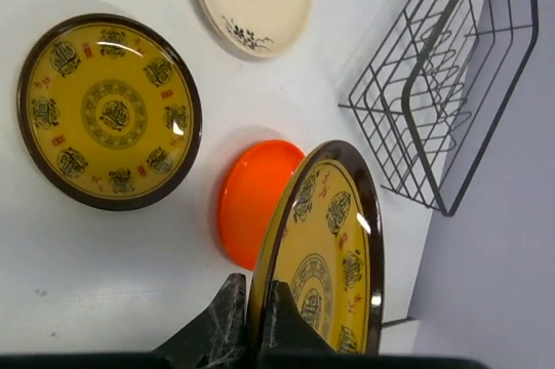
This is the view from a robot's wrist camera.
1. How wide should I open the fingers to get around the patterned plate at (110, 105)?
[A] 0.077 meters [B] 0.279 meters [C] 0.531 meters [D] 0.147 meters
[D] 0.147 meters
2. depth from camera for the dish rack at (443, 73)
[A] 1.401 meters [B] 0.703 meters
[B] 0.703 meters
